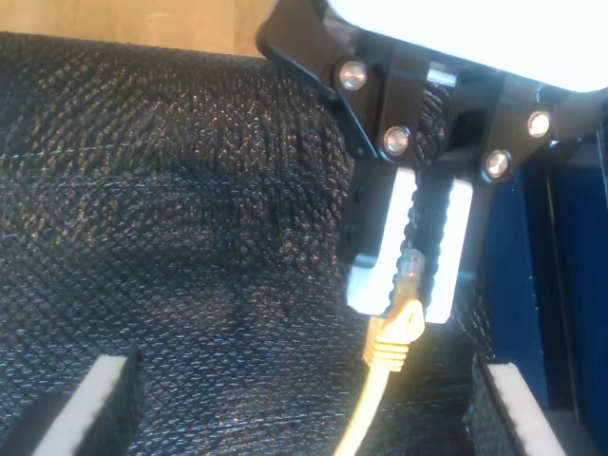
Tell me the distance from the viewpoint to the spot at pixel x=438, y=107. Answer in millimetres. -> 598
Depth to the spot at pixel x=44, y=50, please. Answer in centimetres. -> 52.1
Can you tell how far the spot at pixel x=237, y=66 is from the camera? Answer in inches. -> 22.2
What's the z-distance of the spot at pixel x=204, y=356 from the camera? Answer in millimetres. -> 498
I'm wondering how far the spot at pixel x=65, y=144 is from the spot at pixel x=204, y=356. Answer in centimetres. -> 22.1
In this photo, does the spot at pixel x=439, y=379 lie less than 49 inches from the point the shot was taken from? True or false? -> true
